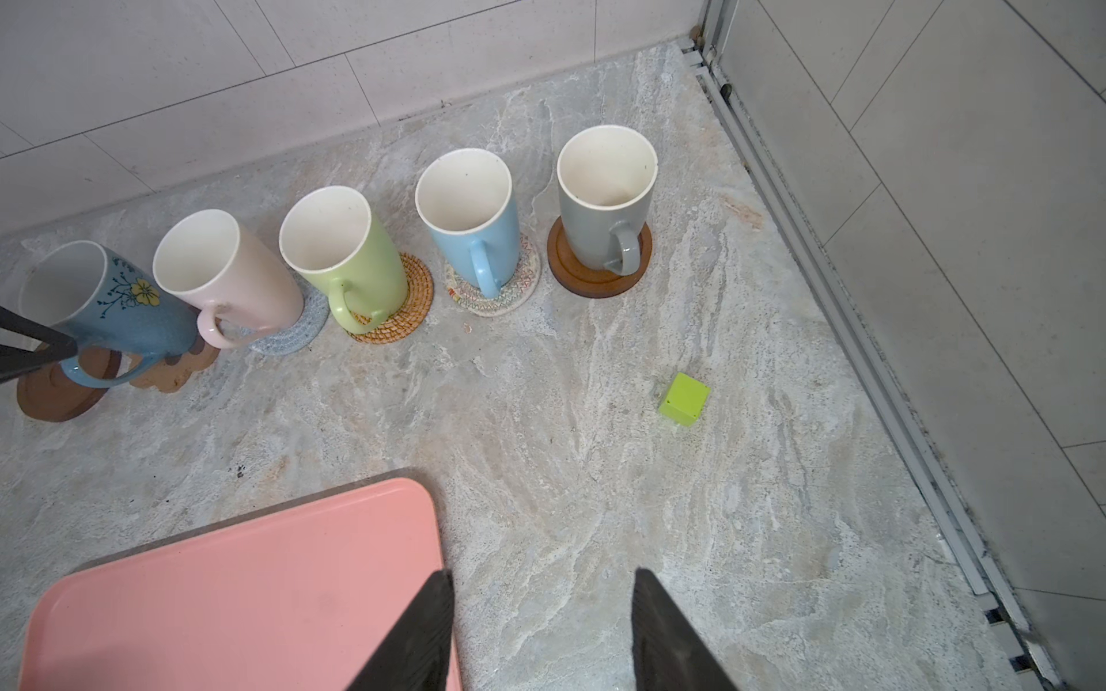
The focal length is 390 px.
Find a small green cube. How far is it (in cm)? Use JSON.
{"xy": [684, 400], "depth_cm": 33.0}
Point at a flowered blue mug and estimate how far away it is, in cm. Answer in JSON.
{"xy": [120, 323], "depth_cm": 36.7}
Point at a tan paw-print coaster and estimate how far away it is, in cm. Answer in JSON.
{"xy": [174, 370], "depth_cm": 43.7}
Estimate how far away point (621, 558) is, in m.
0.325
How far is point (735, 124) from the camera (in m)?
0.470
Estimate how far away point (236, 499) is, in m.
0.384
